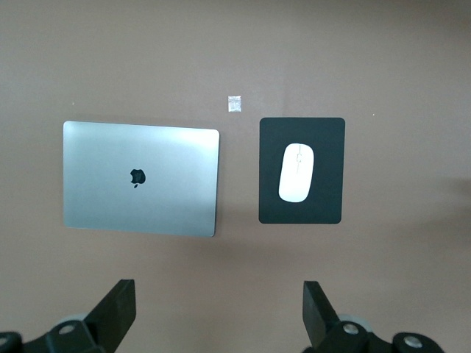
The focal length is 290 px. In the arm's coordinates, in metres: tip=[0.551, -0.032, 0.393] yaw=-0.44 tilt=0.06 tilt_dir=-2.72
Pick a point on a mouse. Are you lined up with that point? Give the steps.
Mouse: at (298, 157)
Where the gripper would land: (240, 184)
Offset right in the image ≈ 0.113 m
Offset up in the image ≈ 0.050 m
Image right, in the arm's axes = (cos(yaw), sin(yaw)) = (cos(-0.44), sin(-0.44)) = (0.905, -0.426)
Image up, in the arm's axes = (-sin(yaw), cos(yaw)) = (0.426, 0.905)
Move = offset right * image right + offset up * image up = 0.113 * (0.905, -0.426) + 0.050 * (0.426, 0.905) = (0.124, -0.003) m
Target = tip + move = (0.551, -0.032) + (0.124, -0.003) = (0.675, -0.035) m
Distance to move = sqrt(0.124^2 + (-0.003)^2) = 0.124 m
Lined up (within 0.02 m)? 0.124 >= 0.02, so no
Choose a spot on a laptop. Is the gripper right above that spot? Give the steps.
Laptop: at (136, 178)
Where the gripper would land: (240, 184)
Offset right in the image ≈ -0.202 m
Offset up in the image ≈ 0.016 m
Image right, in the arm's axes = (cos(yaw), sin(yaw)) = (cos(-0.44), sin(-0.44)) = (0.905, -0.426)
Image up, in the arm's axes = (-sin(yaw), cos(yaw)) = (0.426, 0.905)
Move = offset right * image right + offset up * image up = -0.202 * (0.905, -0.426) + 0.016 * (0.426, 0.905) = (-0.176, 0.101) m
Target = tip + move = (0.551, -0.032) + (-0.176, 0.101) = (0.375, 0.069) m
Distance to move = sqrt((-0.176)^2 + 0.101^2) = 0.203 m
Lined up (within 0.02 m)? 0.203 >= 0.02, so no
